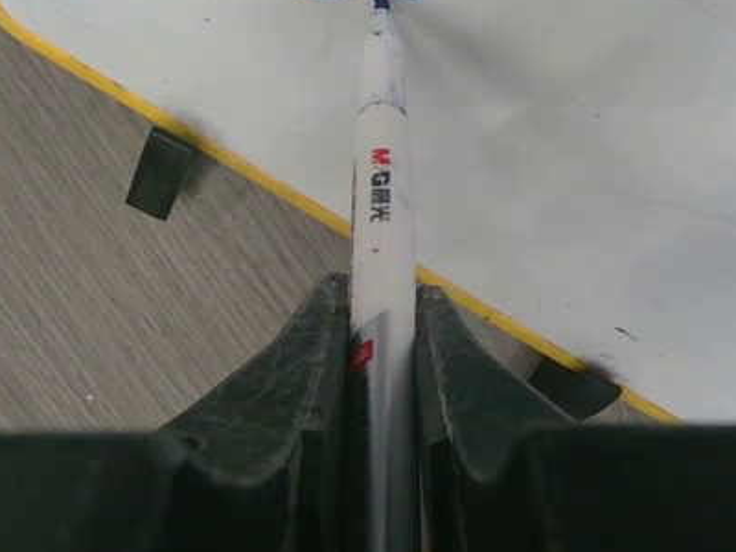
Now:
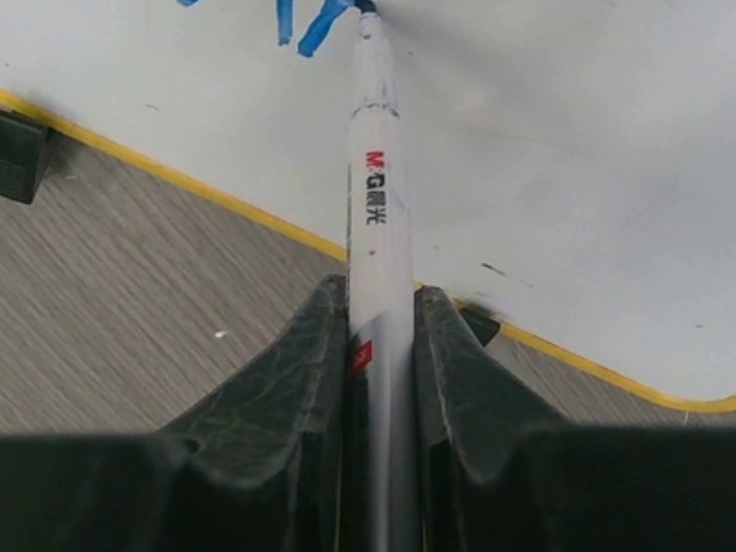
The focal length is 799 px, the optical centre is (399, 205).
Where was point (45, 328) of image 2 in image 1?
[155, 344]
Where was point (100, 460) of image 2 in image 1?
on the gripper
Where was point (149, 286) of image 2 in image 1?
[263, 312]
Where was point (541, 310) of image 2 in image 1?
[666, 380]
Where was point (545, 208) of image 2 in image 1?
[699, 281]
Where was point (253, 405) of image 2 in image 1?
on the gripper
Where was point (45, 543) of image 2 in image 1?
on the gripper
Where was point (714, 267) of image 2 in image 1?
out of view
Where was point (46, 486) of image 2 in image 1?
on the gripper
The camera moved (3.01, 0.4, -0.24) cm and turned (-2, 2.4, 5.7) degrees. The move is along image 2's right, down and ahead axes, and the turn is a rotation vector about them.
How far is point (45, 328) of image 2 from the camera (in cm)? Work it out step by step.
In image 1: (155, 344)
Lens distortion: small
With the camera's turn undone = (155, 344) rotated by (2, -2.4, -5.7) degrees = (133, 342)
Parallax in x = 133 - 45 = 88 px
Pixels from centre = 133 - 399 = -266 px
Depth = (focal length × move right - pixels from centre × move ahead) / parallax = (799 × 3.01 - (-266) × (-0.24)) / 88 = (2404.99 - 63.84) / 88 = 2341.15 / 88 = 26.6 cm
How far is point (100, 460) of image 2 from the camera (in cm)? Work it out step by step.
In image 1: it moves with the camera, so can't triangulate
Depth ≈ 3.4 cm
